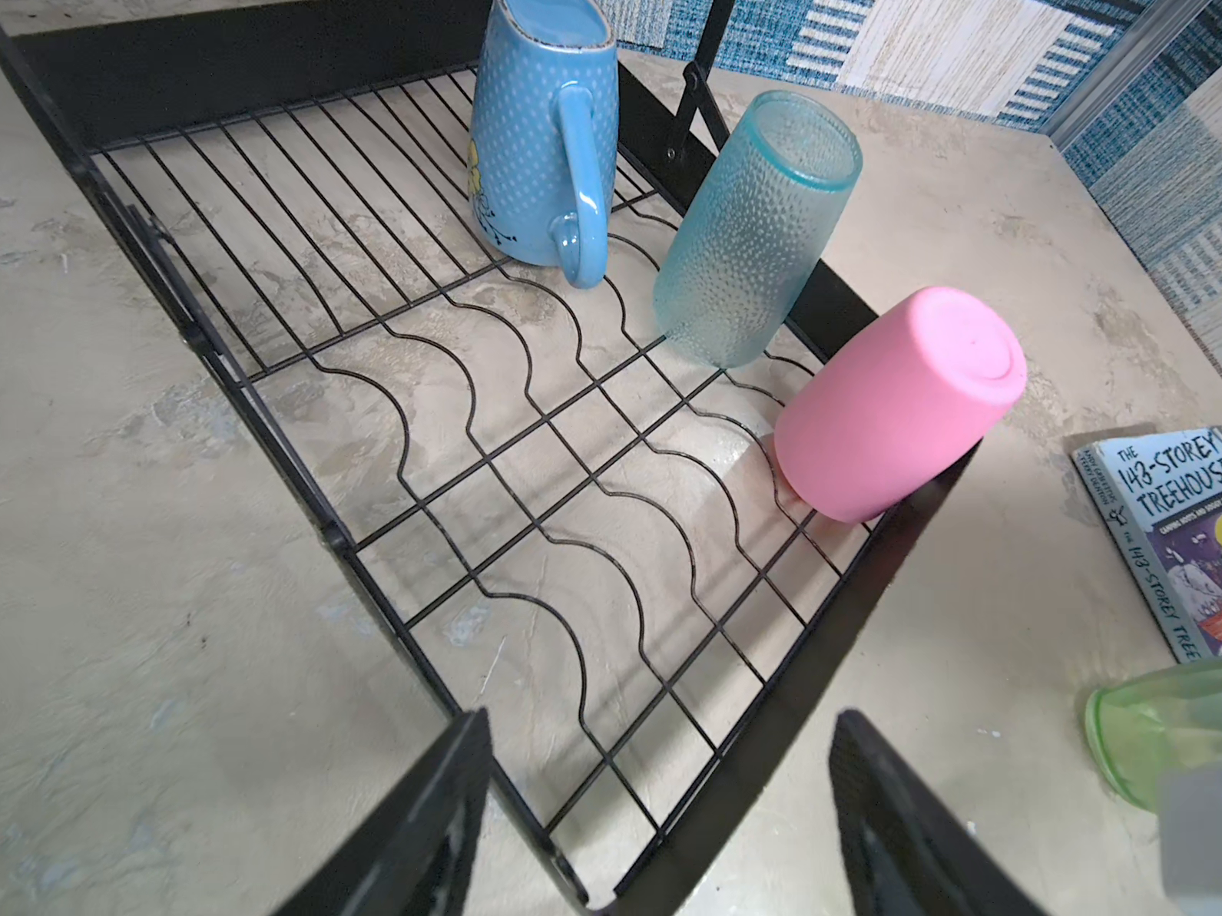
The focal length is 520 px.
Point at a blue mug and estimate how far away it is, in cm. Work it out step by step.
Location: (542, 148)
Endpoints: (472, 134), (615, 146)
Size in pixels = sqrt((615 - 472)^2 + (146 - 134)^2) = 144 px
Actual size: about 7.3 cm
Distance = focal length * actual size / size in pixels = 520 * 7.3 / 144 = 26.4 cm
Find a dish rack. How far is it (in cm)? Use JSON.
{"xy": [567, 529], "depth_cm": 25.1}
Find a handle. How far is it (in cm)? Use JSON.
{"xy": [577, 232], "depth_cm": 26.5}
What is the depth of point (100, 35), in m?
0.231
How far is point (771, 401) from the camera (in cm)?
32.2
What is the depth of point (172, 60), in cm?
25.4
